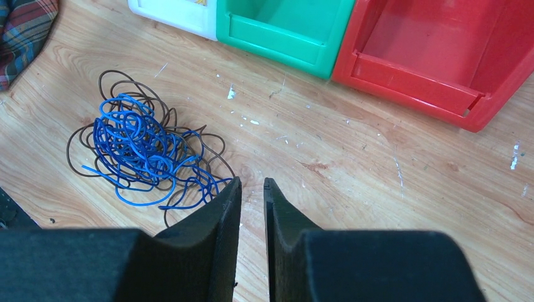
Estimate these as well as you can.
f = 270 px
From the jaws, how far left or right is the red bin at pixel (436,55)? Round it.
17 cm right, approximately.

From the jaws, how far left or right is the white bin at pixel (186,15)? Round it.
7 cm left, approximately.

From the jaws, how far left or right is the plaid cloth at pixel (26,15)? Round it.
29 cm left, approximately.

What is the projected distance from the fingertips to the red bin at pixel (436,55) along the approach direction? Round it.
It's 15 cm.

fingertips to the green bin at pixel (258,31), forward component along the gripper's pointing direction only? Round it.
Approx. 16 cm.

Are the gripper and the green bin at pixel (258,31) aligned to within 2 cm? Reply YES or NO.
YES

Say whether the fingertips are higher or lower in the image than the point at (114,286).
In the image, the fingertips appear higher than the point at (114,286).

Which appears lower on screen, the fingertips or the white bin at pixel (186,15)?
The fingertips are lower in the image.

